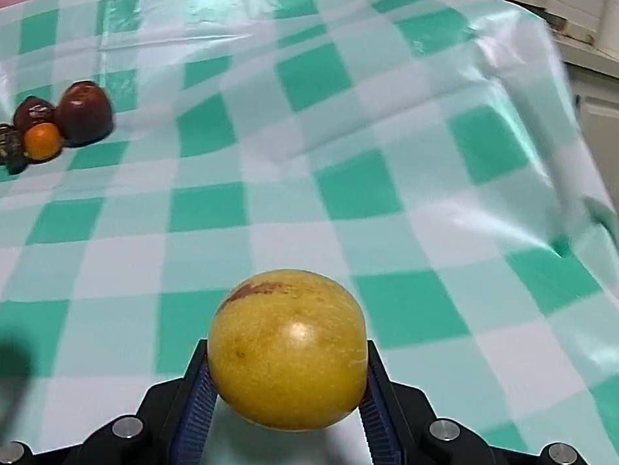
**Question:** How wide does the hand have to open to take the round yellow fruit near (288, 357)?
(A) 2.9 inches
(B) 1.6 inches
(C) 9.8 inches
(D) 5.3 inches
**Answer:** (B) 1.6 inches

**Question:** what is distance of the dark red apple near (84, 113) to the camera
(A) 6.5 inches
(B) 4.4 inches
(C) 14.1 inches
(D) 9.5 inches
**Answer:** (C) 14.1 inches

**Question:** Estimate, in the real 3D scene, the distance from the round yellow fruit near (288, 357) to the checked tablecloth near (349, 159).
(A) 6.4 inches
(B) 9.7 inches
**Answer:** (B) 9.7 inches

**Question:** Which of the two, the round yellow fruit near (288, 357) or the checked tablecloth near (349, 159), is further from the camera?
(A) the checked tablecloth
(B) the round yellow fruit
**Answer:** (A) the checked tablecloth

